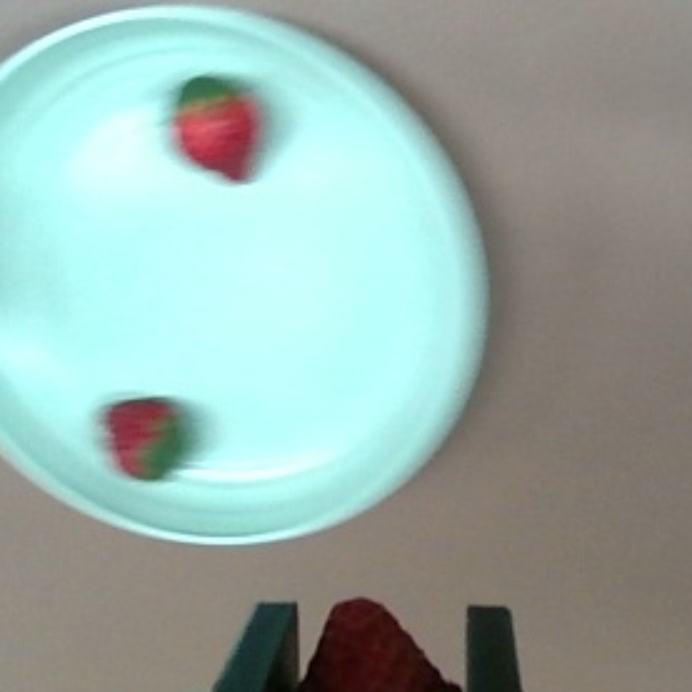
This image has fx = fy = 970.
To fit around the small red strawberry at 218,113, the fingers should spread 2.9 centimeters.
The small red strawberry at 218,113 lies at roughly 31.9 centimeters from the camera.
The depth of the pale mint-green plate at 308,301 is 36.2 centimeters.
